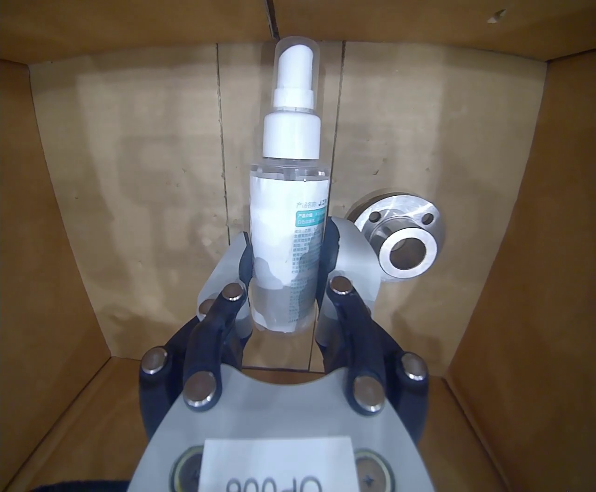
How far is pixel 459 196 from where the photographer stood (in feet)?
0.41

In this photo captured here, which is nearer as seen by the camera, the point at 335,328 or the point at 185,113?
the point at 335,328

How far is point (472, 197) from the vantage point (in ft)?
0.41

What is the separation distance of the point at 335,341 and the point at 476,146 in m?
0.13

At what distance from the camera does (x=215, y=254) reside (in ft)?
0.48

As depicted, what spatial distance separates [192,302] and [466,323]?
0.20m

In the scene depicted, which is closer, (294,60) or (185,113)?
(294,60)

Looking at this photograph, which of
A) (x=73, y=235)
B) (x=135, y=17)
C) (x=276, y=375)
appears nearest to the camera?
(x=135, y=17)

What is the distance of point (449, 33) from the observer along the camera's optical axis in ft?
0.29

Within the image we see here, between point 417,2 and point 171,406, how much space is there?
155mm

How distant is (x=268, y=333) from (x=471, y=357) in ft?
0.49

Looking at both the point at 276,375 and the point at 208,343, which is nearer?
the point at 208,343

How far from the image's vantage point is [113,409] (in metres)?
0.14

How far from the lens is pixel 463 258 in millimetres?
139

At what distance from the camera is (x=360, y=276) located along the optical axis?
0.290ft

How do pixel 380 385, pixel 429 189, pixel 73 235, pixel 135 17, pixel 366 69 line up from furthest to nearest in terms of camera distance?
1. pixel 73 235
2. pixel 429 189
3. pixel 366 69
4. pixel 135 17
5. pixel 380 385

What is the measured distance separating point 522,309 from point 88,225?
273mm

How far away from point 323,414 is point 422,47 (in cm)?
15.6

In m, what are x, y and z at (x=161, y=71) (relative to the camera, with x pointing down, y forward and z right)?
(-0.086, 0.109, -0.066)

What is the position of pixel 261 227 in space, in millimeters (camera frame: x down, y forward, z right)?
(-5, 100, -13)

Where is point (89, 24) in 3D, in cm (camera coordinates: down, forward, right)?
(-9.0, 8.2, -8.5)

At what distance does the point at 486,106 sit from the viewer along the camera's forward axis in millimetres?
108

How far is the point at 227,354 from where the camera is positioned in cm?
7.1
